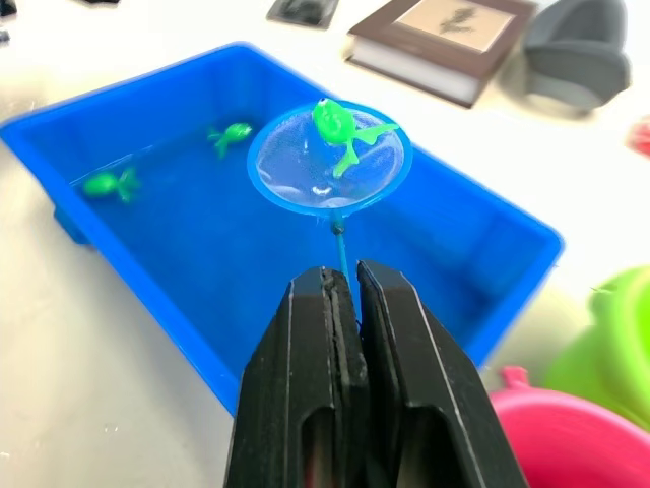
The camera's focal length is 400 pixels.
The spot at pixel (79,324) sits 0.251 m from the camera.
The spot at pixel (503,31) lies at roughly 0.476 m from the camera.
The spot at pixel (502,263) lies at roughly 0.249 m from the camera.
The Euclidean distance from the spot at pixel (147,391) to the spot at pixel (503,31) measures 0.527 m.
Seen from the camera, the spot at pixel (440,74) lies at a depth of 0.434 m.
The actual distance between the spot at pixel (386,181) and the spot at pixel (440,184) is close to 0.092 m.
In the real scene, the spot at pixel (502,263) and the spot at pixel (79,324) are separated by 0.270 m, point to point.
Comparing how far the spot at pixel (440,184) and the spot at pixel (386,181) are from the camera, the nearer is the spot at pixel (386,181).
